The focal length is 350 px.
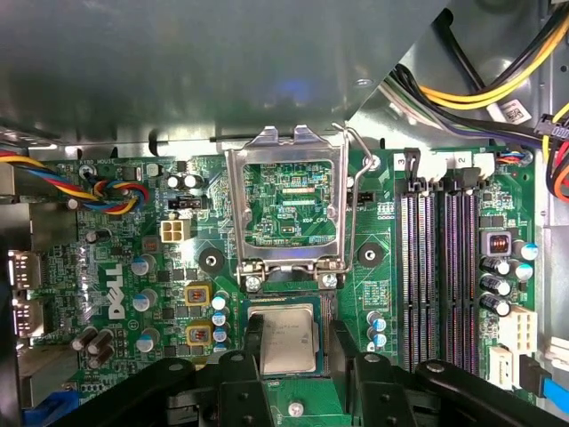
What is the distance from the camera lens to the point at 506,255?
0.164 metres

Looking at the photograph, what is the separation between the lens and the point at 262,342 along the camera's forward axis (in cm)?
14.4

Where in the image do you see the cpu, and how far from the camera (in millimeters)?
(288, 338), 161 millimeters

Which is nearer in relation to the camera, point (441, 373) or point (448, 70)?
point (441, 373)

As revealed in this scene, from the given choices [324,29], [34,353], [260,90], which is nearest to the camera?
[324,29]

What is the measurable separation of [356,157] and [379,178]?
0.048ft

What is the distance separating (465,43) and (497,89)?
2.66 inches

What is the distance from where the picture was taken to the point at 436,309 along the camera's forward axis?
169mm

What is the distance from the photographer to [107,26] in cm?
6.2

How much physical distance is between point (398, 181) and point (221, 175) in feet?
0.274

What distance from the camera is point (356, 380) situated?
0.099 metres

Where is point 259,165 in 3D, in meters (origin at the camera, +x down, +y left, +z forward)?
(-0.025, 0.011, 0.165)

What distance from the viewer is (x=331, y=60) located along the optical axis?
80 mm

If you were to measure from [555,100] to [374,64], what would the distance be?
5.58 inches

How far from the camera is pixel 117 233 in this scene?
0.167m

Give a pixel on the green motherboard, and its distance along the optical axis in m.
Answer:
(133, 267), 0.159 m

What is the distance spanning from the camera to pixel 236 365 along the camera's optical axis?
0.107m

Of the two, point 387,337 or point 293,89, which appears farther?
point 387,337

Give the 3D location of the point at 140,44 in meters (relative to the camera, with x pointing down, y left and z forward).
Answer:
(-0.035, 0.028, 0.069)
